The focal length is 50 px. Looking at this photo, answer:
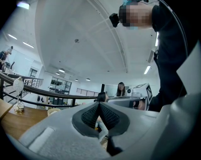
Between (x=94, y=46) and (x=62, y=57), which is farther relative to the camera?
(x=62, y=57)

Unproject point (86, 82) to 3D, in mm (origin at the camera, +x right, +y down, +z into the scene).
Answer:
(-2287, 550, 7717)

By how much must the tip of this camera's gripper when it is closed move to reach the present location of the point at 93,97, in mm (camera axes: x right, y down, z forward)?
(-206, 546, 1342)

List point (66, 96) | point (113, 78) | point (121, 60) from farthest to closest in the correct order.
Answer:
point (113, 78)
point (121, 60)
point (66, 96)

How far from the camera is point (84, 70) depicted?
6075mm

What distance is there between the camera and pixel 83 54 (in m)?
3.373

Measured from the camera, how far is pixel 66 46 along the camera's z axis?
2.520 m

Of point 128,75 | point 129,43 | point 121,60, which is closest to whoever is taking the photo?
point 129,43

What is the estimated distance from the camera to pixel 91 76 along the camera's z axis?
7178 mm

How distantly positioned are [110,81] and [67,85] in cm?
724.6

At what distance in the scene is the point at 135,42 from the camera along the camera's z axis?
5.364ft

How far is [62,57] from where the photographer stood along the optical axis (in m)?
3.633

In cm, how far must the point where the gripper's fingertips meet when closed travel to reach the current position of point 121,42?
258.6

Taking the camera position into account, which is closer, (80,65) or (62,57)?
(62,57)

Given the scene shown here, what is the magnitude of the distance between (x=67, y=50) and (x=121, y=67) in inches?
194.75

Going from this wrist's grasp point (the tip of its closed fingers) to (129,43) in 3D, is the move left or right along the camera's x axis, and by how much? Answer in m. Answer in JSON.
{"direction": "right", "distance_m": 1.491}

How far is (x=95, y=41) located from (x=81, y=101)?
29.955 ft

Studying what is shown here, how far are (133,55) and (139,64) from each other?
1190 mm

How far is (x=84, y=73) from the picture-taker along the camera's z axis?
270.74 inches

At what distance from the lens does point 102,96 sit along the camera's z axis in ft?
2.840

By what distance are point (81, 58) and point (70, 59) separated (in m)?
1.316

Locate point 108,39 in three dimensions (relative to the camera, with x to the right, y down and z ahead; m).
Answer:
(0.426, -2.056, 2.013)

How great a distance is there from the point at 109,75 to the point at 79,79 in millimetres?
5302

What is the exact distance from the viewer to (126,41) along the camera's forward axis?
1716 millimetres

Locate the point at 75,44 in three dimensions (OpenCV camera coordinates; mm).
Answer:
(-1587, -2235, 2446)

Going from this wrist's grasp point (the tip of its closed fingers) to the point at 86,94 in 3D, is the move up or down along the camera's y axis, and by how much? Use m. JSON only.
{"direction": "down", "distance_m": 2.241}

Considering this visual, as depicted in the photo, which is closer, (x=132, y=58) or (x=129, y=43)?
(x=129, y=43)
